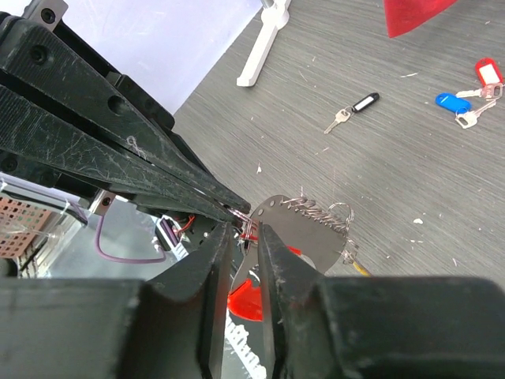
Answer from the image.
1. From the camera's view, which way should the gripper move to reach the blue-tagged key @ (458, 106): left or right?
right
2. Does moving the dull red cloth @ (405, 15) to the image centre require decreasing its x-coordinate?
yes
